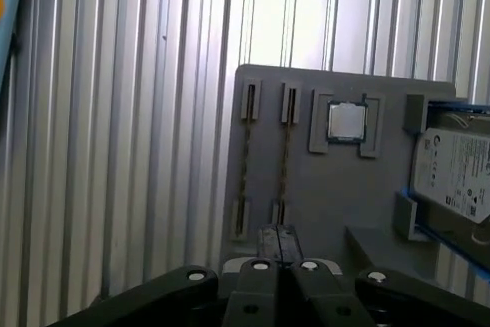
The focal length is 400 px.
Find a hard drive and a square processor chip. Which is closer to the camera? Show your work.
Hard drive: at (472, 181), depth ≈ 27.2 cm
Square processor chip: at (346, 123), depth ≈ 35.6 cm
Compare the depths: 27.2 < 35.6
Answer: hard drive
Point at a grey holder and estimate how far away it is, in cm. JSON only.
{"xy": [327, 190], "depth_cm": 37.0}
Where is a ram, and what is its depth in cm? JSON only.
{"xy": [284, 162], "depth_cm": 36.5}
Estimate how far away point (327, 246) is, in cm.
37.2
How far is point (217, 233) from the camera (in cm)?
37.8
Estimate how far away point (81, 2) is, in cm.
37.4
